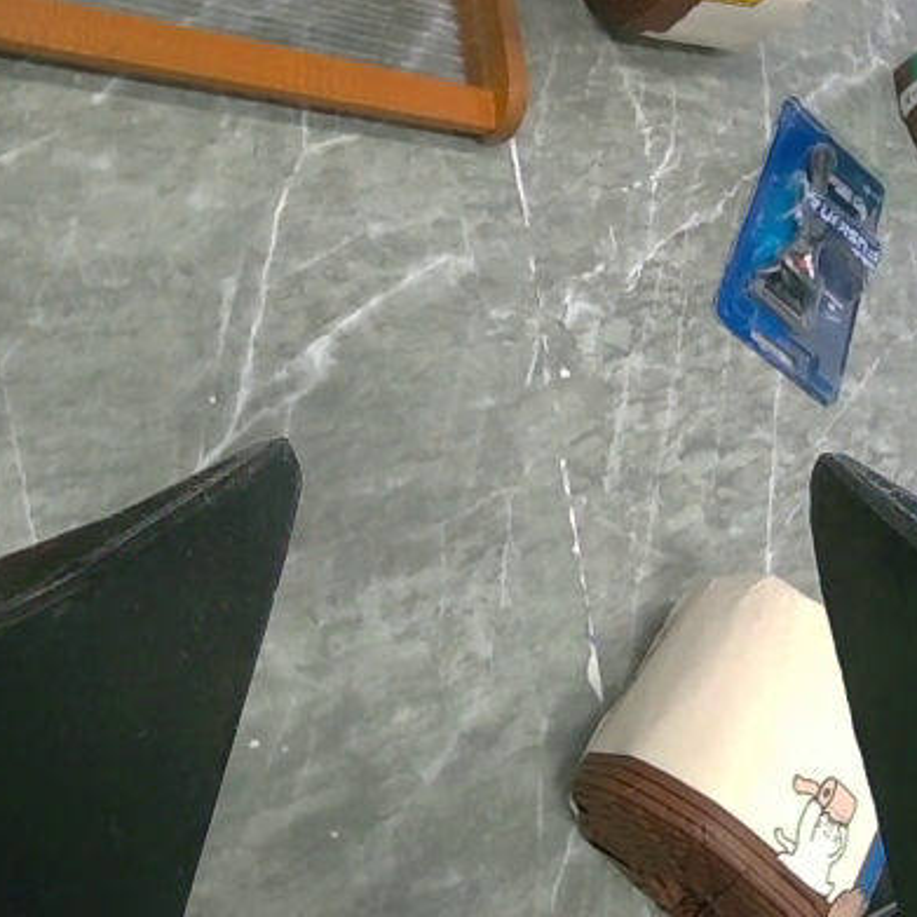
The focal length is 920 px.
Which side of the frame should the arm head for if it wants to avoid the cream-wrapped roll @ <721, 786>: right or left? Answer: Left.
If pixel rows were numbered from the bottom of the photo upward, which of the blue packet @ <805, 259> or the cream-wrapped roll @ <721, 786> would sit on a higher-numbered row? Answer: The blue packet.
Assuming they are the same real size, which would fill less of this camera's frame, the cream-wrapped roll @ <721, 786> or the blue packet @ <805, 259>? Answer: The blue packet.
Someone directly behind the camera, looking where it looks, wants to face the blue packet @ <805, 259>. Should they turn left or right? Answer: Right.
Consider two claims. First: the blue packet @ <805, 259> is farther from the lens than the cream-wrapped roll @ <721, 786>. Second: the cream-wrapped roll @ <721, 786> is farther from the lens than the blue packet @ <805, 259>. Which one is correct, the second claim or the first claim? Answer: The first claim.
